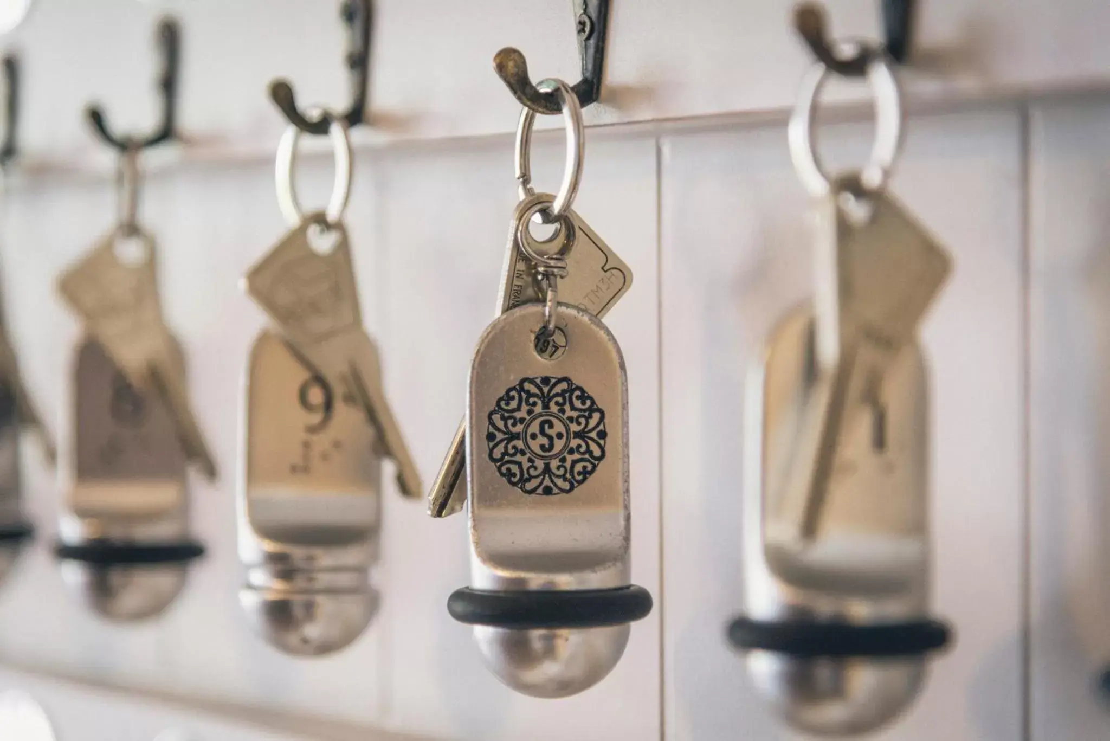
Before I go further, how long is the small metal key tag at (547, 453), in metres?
0.104m
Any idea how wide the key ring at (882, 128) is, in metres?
0.024m
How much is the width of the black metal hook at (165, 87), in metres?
0.020m
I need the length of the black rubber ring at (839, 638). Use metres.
0.038m
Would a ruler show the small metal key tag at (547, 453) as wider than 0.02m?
yes
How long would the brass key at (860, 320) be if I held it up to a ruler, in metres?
0.061m
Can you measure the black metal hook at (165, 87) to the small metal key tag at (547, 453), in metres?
0.179m
